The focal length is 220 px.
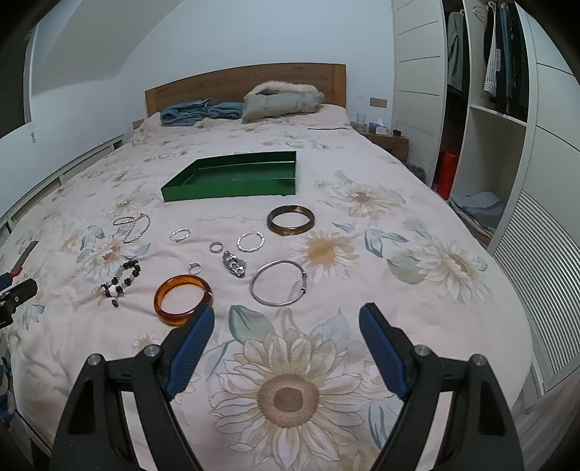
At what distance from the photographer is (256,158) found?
1.938 ft

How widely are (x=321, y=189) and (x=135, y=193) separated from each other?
492 millimetres

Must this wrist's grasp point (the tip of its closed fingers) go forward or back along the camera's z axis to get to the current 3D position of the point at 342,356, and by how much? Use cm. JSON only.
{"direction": "forward", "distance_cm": 5.2}

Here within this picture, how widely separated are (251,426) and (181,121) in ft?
5.909

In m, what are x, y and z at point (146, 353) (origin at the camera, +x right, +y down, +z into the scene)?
(-0.053, 0.041, 0.064)

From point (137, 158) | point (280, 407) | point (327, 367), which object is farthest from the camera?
point (137, 158)

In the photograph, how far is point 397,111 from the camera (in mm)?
1535

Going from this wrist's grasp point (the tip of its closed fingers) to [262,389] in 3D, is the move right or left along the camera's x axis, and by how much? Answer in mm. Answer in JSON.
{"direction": "left", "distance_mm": 22}

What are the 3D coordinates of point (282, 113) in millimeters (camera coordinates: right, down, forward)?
(-28, -843, 1272)

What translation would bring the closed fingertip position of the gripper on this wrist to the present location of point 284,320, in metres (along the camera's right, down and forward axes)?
(-0.004, 0.040, 0.087)

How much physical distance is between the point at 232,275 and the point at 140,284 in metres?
0.135

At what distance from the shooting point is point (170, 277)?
0.872 feet

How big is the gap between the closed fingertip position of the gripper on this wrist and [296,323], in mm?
94

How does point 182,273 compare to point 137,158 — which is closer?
point 182,273

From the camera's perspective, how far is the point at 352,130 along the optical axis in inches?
42.37

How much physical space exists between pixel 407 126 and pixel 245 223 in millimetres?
1773

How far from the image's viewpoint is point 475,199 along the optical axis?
1.031 meters

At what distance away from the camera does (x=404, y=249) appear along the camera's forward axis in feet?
0.921

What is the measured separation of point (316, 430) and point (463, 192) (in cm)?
155.4

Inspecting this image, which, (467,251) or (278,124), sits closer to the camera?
(467,251)

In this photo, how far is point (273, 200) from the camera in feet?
1.361

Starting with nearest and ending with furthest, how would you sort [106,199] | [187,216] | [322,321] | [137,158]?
[322,321] < [187,216] < [106,199] < [137,158]

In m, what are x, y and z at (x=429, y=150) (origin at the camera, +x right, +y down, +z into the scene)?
(0.984, -0.646, 1.214)

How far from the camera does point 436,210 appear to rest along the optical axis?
0.374 meters

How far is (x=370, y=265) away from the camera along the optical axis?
26.5 centimetres

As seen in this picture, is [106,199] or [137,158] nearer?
[106,199]

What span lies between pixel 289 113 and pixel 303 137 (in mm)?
568
